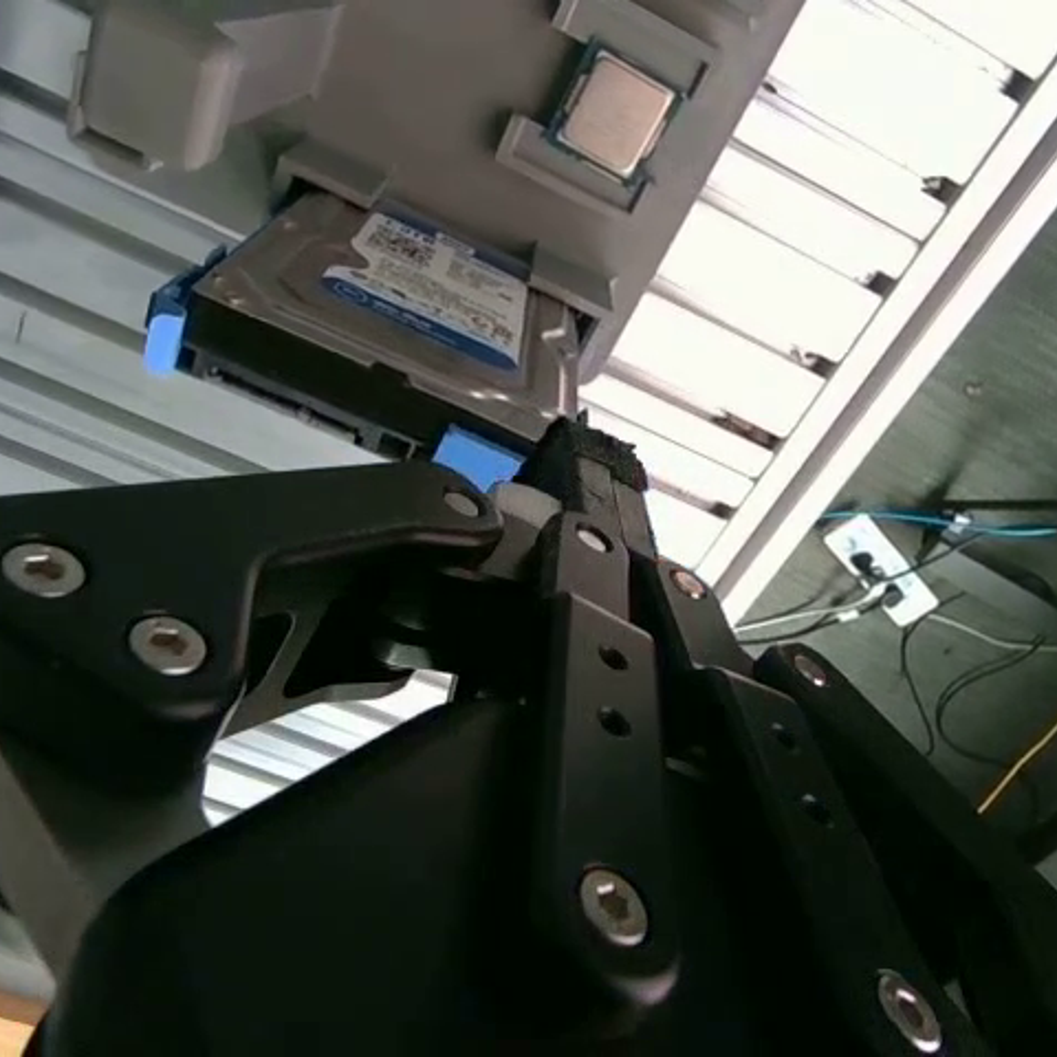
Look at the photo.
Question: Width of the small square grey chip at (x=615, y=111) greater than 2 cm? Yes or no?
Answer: yes

